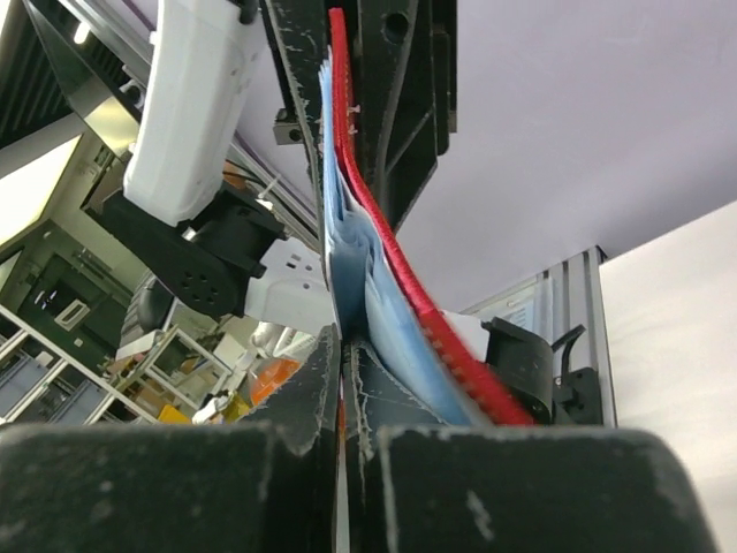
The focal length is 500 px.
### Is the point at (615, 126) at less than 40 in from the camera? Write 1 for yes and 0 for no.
1

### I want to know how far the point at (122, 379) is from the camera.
The depth is 4253 mm.

